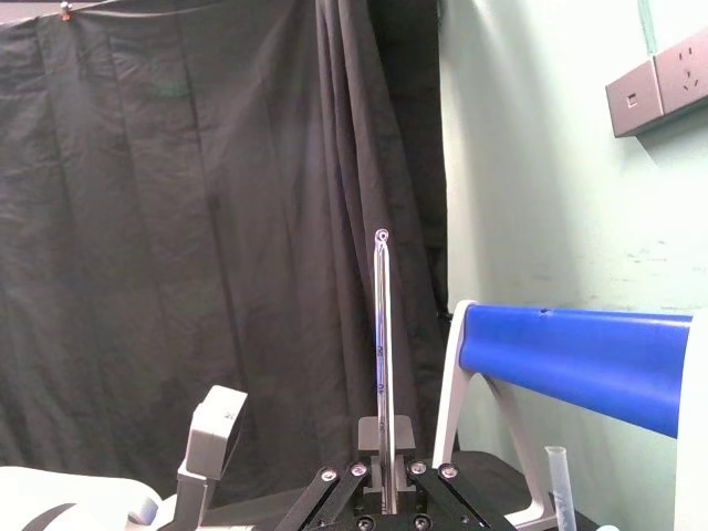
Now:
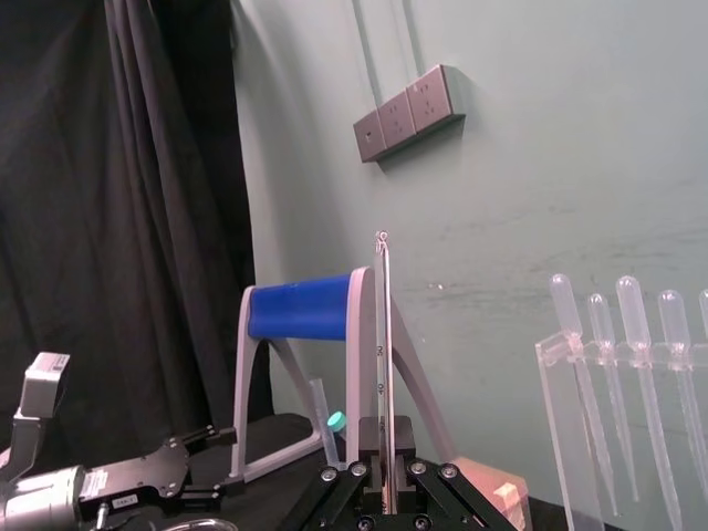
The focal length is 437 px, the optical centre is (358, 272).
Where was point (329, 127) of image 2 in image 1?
[561, 95]
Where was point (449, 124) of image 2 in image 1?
out of view
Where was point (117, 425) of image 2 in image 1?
[299, 415]
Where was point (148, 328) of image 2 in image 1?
[334, 321]
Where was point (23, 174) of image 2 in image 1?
[236, 161]
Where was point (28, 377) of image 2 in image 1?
[194, 428]
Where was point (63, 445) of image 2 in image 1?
[252, 424]
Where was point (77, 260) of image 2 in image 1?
[275, 246]
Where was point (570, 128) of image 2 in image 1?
out of view
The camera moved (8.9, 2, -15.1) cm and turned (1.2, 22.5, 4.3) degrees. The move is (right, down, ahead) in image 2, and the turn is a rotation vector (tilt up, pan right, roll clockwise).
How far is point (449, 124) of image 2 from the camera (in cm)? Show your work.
Same point in image 1: out of view, so can't triangulate
Depth ≈ 77.4 cm
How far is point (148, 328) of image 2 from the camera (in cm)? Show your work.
Same point in image 1: (334, 321)
Lens distortion: small
Without the rotation = (334, 321) rotated by (-1.2, -22.5, -4.3) degrees = (153, 345)
Shift in y = 345 - 328 = 17 px
Pixels from centre = 345 - 272 = 73 px
Depth = (focal length · move down - pixels from centre · move ahead) / shift = (437 · 2 - 73 · (-15.1)) / 17 = (874 - (-1102.3)) / 17 = 1976.3 / 17 = 116.3 cm
